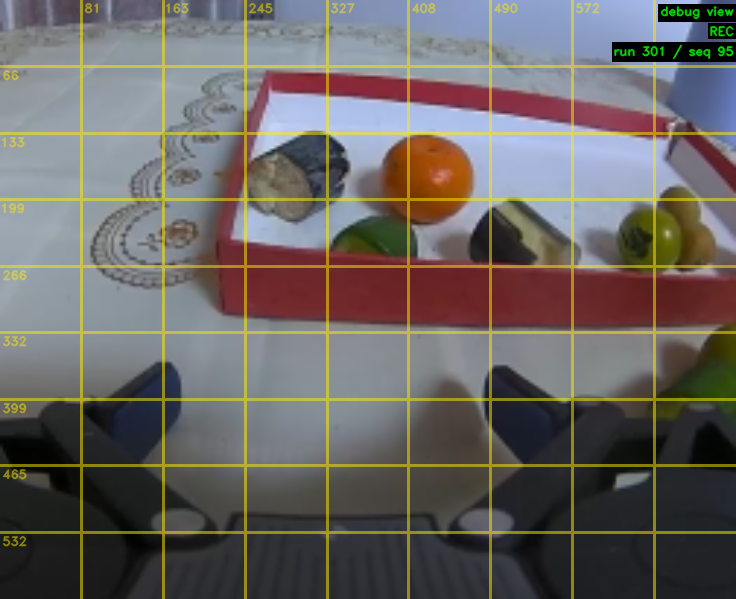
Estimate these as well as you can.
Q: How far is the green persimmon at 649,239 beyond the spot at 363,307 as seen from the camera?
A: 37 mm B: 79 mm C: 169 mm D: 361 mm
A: A
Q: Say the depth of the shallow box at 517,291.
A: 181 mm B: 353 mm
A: A
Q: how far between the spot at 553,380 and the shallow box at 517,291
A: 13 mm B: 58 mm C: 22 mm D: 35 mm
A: D
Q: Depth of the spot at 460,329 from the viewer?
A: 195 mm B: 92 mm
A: A
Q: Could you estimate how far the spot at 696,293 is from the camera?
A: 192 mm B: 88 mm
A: A
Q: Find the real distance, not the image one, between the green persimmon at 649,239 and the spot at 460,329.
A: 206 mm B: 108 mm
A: B
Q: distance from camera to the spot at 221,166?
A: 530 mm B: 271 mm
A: B
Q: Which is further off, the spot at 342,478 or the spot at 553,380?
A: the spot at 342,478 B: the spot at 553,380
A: B
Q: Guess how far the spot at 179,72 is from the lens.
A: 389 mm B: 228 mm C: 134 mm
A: A
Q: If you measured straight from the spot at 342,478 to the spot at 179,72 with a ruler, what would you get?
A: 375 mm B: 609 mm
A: A
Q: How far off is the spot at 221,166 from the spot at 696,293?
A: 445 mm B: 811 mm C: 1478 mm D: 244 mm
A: D
